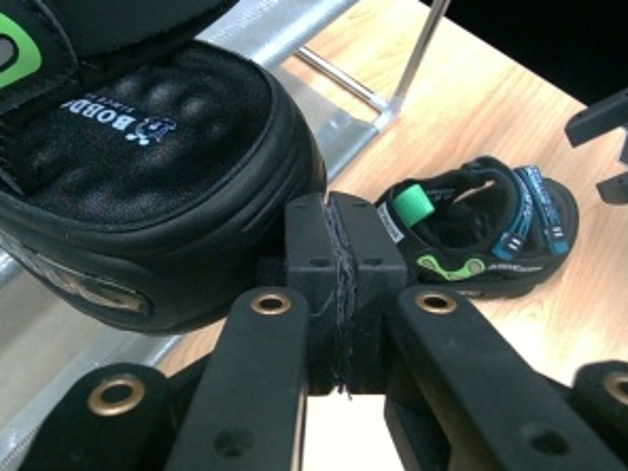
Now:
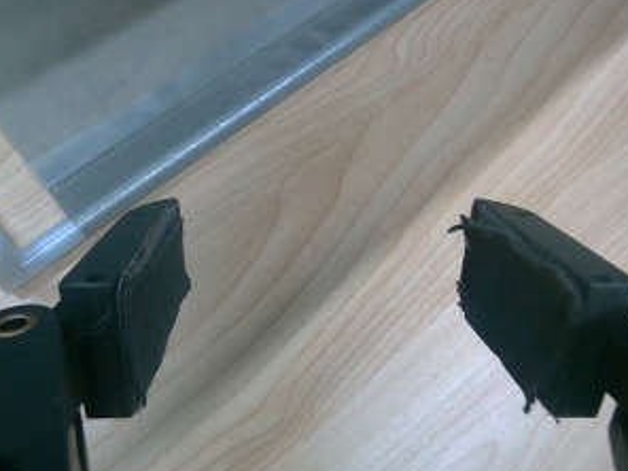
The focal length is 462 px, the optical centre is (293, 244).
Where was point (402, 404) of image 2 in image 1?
out of view
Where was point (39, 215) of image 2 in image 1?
out of view
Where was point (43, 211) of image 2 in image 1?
out of view
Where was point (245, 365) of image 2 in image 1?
out of view
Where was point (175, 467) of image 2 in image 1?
out of view
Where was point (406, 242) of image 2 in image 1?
out of view
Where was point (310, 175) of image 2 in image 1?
out of view
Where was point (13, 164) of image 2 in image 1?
out of view
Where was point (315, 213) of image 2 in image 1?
out of view
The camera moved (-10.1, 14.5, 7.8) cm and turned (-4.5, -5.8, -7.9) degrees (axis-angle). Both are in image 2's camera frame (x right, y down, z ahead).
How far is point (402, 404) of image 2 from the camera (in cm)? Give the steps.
Same point in image 1: out of view, so can't triangulate
Estimated depth ≈ 17.5 cm
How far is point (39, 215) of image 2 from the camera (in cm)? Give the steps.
Same point in image 1: out of view, so can't triangulate
Estimated depth ≈ 19.0 cm
